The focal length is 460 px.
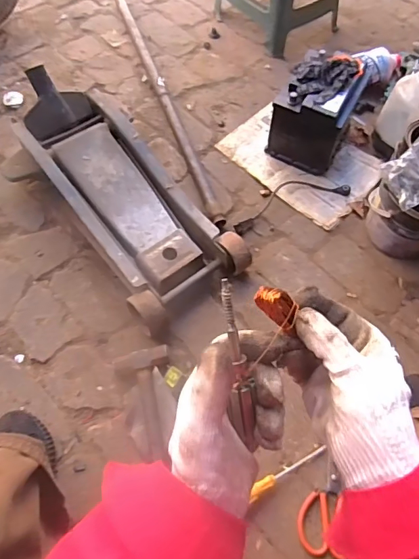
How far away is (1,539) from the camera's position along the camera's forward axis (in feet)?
1.467

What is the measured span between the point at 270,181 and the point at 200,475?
0.910 metres

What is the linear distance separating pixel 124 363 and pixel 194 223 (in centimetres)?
31.6

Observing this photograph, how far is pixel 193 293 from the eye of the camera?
3.041 ft

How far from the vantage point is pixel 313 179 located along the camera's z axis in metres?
1.129

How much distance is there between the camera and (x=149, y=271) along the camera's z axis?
2.984 feet

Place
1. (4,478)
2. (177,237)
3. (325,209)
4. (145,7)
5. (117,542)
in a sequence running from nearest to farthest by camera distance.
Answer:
1. (117,542)
2. (4,478)
3. (177,237)
4. (325,209)
5. (145,7)

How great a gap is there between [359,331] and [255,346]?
0.291 feet

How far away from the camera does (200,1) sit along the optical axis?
142.1 centimetres

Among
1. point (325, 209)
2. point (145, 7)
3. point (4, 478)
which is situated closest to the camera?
point (4, 478)

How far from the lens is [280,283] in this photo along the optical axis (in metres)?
1.016

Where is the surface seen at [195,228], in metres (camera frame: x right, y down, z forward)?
(-0.028, -0.109, 0.968)

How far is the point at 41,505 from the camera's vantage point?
1.924 feet

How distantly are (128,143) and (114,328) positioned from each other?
1.293ft

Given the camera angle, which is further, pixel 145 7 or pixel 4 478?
pixel 145 7

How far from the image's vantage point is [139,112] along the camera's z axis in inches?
47.74

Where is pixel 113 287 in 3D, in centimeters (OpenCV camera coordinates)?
(-19.9, 1.6, 97.8)

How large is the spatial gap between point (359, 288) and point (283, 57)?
0.737 m

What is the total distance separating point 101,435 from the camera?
2.728 ft

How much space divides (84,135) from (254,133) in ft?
1.436

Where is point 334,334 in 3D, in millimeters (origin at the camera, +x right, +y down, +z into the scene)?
(94, 41, 344)

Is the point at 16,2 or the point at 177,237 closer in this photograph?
the point at 177,237

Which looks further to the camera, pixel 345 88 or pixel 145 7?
pixel 145 7
